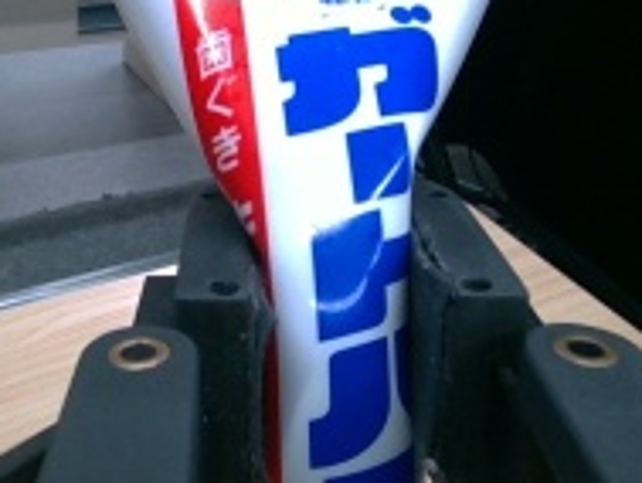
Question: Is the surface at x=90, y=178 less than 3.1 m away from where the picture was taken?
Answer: yep

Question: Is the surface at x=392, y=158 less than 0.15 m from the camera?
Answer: yep

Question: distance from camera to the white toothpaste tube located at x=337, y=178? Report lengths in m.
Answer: 0.087 m

